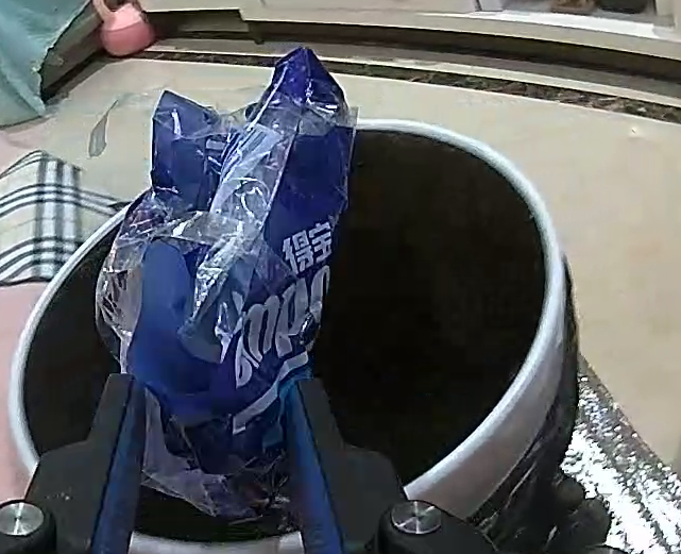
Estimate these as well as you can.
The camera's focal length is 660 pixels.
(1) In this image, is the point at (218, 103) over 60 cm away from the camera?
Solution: yes
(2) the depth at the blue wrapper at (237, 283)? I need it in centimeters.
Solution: 11.5 cm
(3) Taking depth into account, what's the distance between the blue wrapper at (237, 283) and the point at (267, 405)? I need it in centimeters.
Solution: 2.3 cm
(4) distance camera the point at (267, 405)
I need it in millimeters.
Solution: 117 mm
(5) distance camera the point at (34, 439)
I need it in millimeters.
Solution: 197 mm
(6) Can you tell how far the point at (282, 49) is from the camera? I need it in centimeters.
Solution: 159.3 cm
